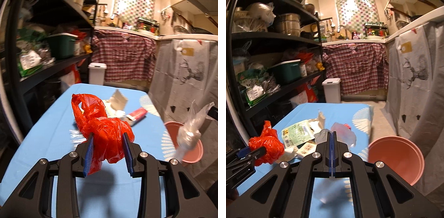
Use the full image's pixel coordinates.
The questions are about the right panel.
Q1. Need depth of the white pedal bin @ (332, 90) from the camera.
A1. 118.0 cm

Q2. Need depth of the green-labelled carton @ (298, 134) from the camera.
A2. 36.3 cm

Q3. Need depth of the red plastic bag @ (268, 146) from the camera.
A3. 17.4 cm

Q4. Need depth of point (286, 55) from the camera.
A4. 80.9 cm

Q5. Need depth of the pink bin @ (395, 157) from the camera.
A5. 39.5 cm

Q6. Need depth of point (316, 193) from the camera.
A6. 19.4 cm

